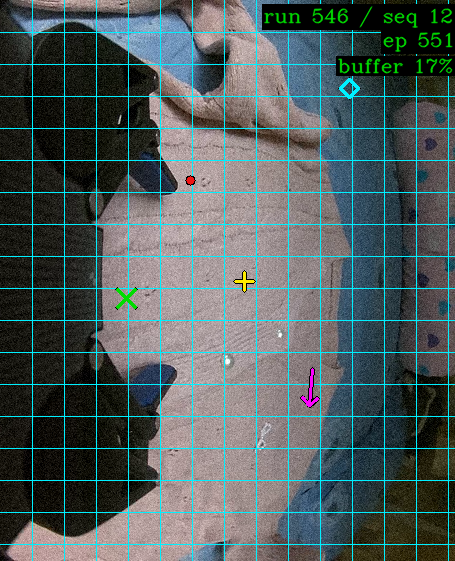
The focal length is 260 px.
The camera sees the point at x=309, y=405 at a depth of 30 cm.
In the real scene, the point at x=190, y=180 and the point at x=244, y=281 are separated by 9 cm, point to point.
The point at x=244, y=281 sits 22 cm from the camera.
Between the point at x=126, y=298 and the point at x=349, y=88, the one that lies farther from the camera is the point at x=349, y=88.
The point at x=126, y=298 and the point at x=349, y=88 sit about 59 cm from each other.
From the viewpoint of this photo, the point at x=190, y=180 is 17 cm away.
